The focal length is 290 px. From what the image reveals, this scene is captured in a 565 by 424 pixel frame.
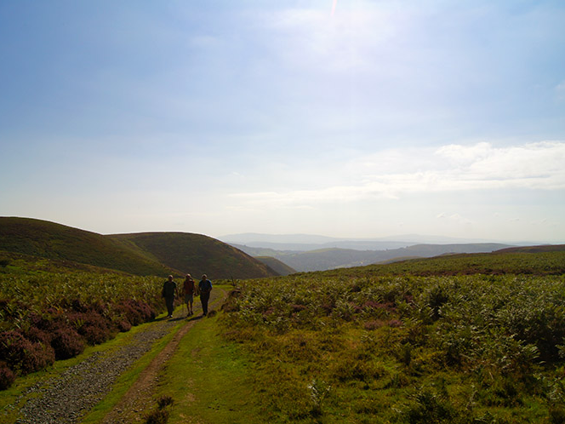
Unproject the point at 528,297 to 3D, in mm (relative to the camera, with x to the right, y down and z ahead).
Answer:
(11522, 4022, 12974)

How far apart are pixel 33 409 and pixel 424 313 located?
15.8 meters

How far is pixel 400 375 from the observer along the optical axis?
9.18 metres

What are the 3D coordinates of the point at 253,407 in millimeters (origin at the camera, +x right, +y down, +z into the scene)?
(-820, 5755, 8481)

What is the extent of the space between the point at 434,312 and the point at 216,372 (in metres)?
12.0

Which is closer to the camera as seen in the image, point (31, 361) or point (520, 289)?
point (31, 361)

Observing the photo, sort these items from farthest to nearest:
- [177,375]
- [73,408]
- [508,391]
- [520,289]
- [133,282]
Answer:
[133,282] > [520,289] > [177,375] > [73,408] > [508,391]

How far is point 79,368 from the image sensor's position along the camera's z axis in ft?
40.4

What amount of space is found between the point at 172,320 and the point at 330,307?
1198 centimetres

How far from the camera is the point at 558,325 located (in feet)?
31.8

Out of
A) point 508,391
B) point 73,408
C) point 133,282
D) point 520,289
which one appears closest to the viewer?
point 508,391

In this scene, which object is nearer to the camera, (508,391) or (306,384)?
(508,391)

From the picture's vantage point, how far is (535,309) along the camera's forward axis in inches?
408

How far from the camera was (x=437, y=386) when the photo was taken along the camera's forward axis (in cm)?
828

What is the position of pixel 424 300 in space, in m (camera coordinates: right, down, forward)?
(8.53, 5.32, 16.92)

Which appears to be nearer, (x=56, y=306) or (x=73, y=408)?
(x=73, y=408)

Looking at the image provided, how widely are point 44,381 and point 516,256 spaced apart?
7403cm

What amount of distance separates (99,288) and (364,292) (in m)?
22.4

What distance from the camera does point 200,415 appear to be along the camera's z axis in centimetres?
816

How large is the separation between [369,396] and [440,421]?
7.11 ft

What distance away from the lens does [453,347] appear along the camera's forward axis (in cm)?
1015

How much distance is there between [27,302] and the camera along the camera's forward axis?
16.6 metres

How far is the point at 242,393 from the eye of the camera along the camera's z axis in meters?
9.41
